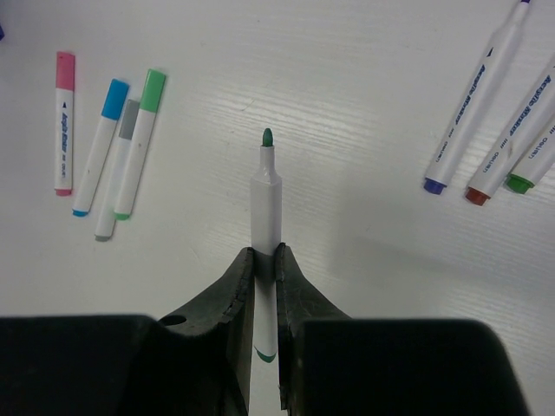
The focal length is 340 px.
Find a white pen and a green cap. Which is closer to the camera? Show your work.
White pen: pixel (264, 182), depth ≈ 12.6 cm
Green cap: pixel (154, 81), depth ≈ 25.7 cm
Depths: 12.6 < 25.7
Closer: white pen
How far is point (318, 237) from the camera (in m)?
0.229
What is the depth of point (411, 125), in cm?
20.3
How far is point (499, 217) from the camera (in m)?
0.191
